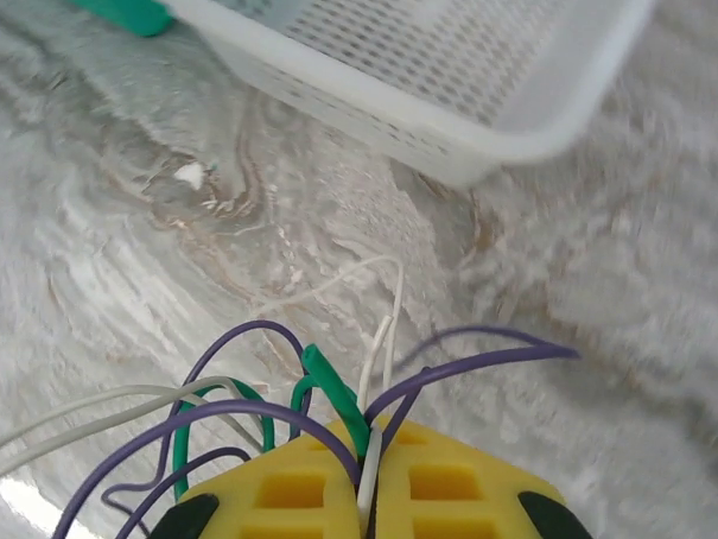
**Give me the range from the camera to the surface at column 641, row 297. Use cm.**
Approximately 28.2 centimetres.

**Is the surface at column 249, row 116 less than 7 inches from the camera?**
No.

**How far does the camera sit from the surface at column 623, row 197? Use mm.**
Approximately 306 millimetres.

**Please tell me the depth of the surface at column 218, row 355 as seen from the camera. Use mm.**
Approximately 271 millimetres.

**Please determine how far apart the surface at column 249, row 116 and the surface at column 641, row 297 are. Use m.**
Approximately 0.285 metres.

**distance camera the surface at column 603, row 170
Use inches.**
Approximately 12.3 inches.

